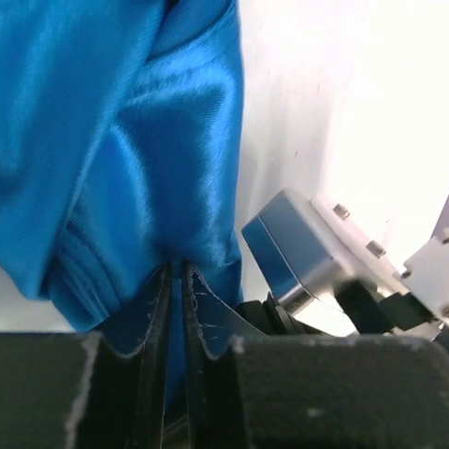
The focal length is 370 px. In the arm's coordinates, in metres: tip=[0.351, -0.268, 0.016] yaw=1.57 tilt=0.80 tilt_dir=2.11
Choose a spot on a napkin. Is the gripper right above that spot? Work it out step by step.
Napkin: pixel (91, 141)
Going straight down, the gripper lands at: (161, 262)
Offset right in the picture ~ -0.031 m
Offset up in the picture ~ 0.059 m
Picture right, in the arm's axes = (cos(yaw), sin(yaw)) = (cos(1.57), sin(1.57)) = (0.001, 1.000)
Picture up, in the arm's axes = (-sin(yaw), cos(yaw)) = (-1.000, 0.001)
Move = offset right * picture right + offset up * picture up = -0.031 * (0.001, 1.000) + 0.059 * (-1.000, 0.001) = (-0.059, -0.031) m
Target = tip + move = (0.351, -0.268) + (-0.059, -0.031) = (0.292, -0.299) m
Distance to move = sqrt((-0.059)**2 + (-0.031)**2) = 0.067 m
Lined up (within 0.02 m)? 0.067 >= 0.02, so no
